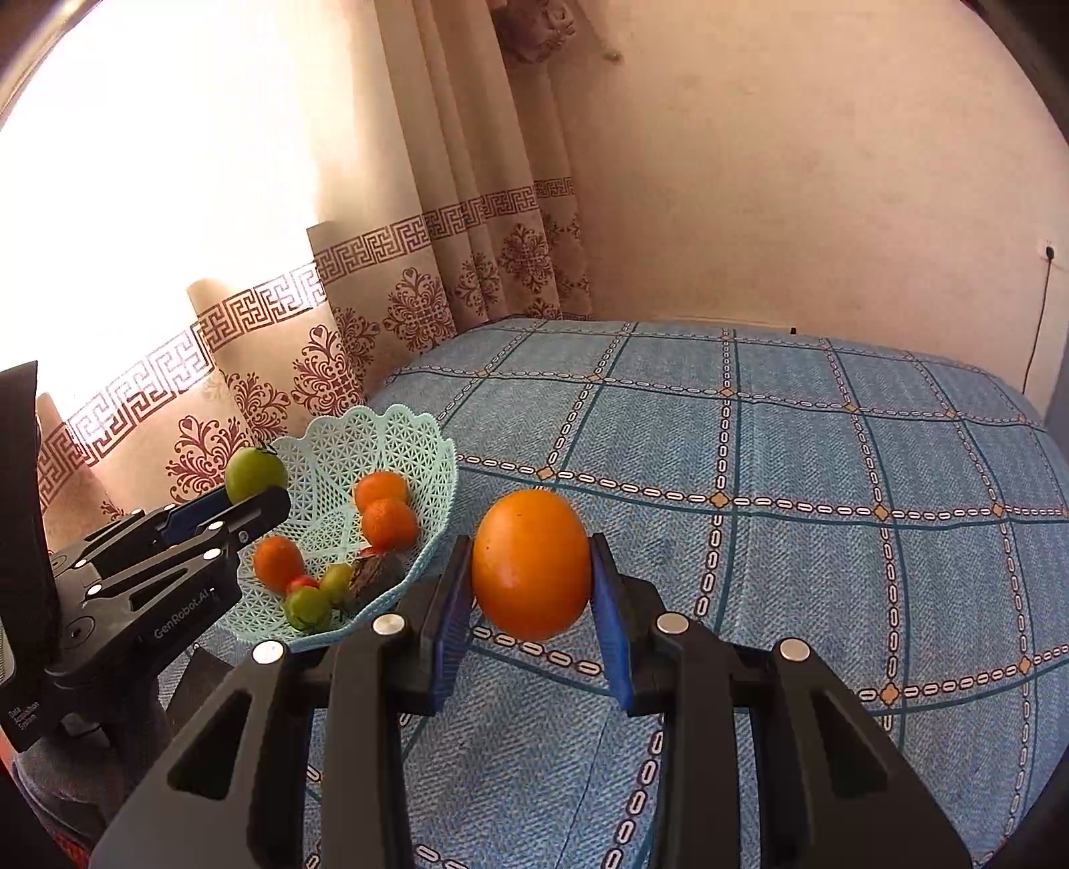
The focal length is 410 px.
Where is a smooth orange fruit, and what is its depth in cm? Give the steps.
Location: (532, 547)
Opposite edges: (472, 565), (590, 565)
Size in the image = 590 − 472 = 118 px
True size ≈ 3.2 cm
Depth = focal length × true size ÷ size in the image = 410 × 3.2 ÷ 118 = 11.1 cm
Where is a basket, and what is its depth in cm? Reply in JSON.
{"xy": [361, 442], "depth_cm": 33.0}
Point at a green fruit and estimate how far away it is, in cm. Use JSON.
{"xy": [254, 468], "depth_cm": 16.4}
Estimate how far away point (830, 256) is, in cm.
74.5
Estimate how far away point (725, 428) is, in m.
0.306
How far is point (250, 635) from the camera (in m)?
0.178
